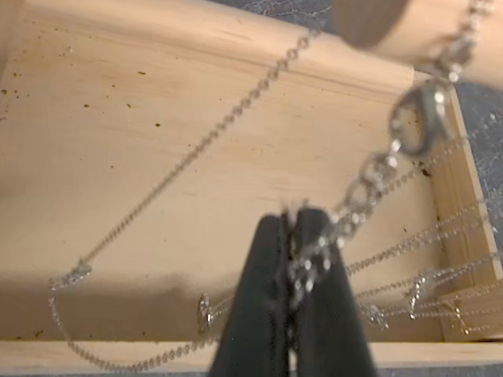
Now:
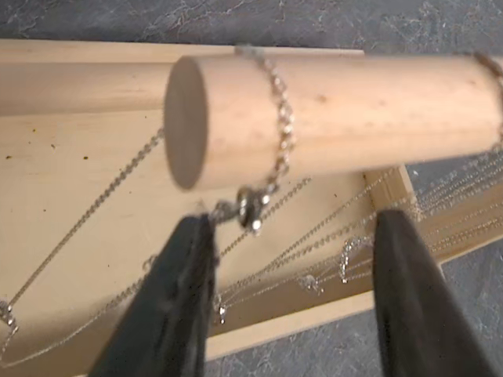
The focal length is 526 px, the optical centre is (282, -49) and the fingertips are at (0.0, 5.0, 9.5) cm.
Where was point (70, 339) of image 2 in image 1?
[121, 307]
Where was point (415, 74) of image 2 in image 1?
out of view
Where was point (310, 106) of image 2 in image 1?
out of view
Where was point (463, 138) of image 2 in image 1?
out of view
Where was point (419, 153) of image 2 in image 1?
out of view
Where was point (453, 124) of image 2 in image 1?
out of view
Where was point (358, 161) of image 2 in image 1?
out of view
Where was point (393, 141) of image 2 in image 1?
out of view
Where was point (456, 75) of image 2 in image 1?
out of view
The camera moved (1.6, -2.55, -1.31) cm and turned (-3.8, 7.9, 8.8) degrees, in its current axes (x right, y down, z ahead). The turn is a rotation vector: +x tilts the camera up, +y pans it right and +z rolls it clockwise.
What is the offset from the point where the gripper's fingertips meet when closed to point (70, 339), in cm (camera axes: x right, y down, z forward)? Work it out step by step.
Match in image 1: (121, 307)
Lens distortion: small, but non-square pixels can throw off triangulation
Depth by eye ~ 24.2 cm
Right of the camera ~ -9.8 cm
Down from the camera ~ 16.8 cm
Offset = (right, down, depth) - fingertips = (-9.8, 16.8, 24.2) - (0.0, 5.0, 9.5) = (-9.8, 11.8, 14.7) cm
If I closed now, would that point be between the fingertips? no
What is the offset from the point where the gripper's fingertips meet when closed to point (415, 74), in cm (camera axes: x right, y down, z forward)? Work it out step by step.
Match in image 1: out of view, so can't triangulate
Depth by eye ~ 9.1 cm
Right of the camera = (x - centre x) * depth / focal length = (415 - 282) * 9.1 / 526 = 2.3 cm
Down from the camera = (y - centre y) * depth / focal length = (74 - (-49)) * 9.1 / 526 = 2.1 cm
Offset = (right, down, depth) - fingertips = (2.3, 2.1, 9.1) - (0.0, 5.0, 9.5) = (2.3, -2.9, -0.4) cm
If I closed now, would that point be between the fingertips? no
